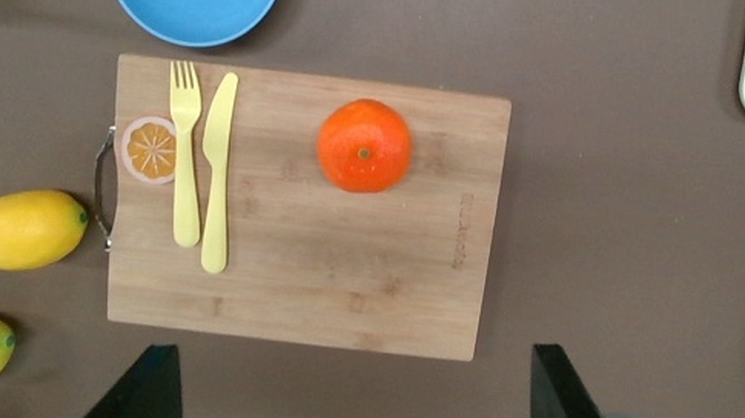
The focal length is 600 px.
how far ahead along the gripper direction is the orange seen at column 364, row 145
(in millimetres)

The orange seen at column 364, row 145 is 286 mm ahead.

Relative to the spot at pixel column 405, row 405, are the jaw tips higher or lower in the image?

In the image, the jaw tips appear higher than the spot at pixel column 405, row 405.

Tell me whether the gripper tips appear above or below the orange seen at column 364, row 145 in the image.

The gripper tips appear below the orange seen at column 364, row 145 in the image.

